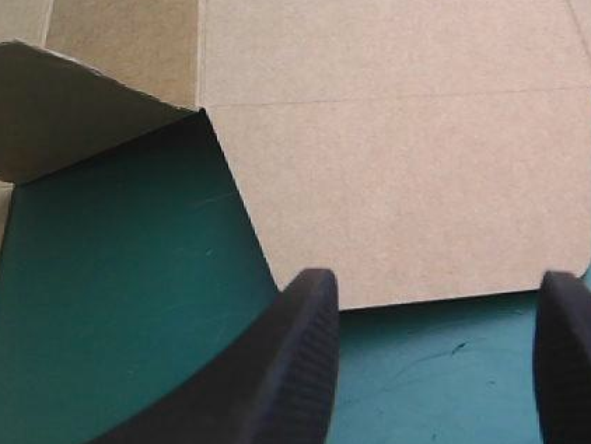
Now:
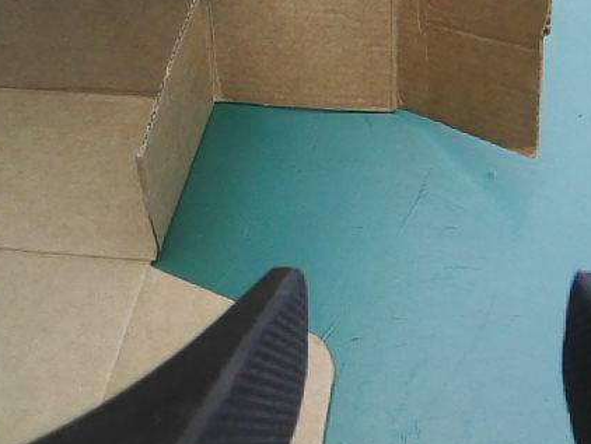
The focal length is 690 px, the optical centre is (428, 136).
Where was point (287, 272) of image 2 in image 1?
on the gripper
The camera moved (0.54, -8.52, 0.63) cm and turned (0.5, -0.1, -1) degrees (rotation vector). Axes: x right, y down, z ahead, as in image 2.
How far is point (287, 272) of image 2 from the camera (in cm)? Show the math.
Match in image 1: it moves with the camera, so can't triangulate
Depth by eye ≈ 11.5 cm
